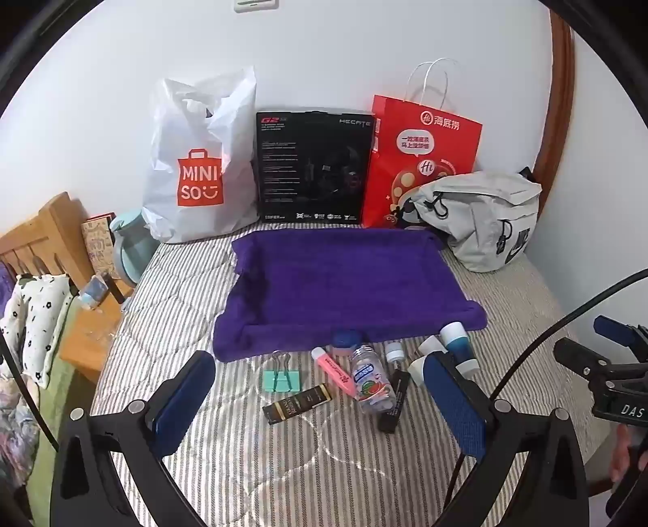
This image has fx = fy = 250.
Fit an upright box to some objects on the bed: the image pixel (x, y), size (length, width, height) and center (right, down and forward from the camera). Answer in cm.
1. clear plastic bottle: [375, 393], [7.8, 3.5, 4.6], [4.9, 13.0, 25.0] cm
2. purple towel: [294, 288], [37.9, 22.7, 4.2], [4.4, 2.6, 37.5] cm

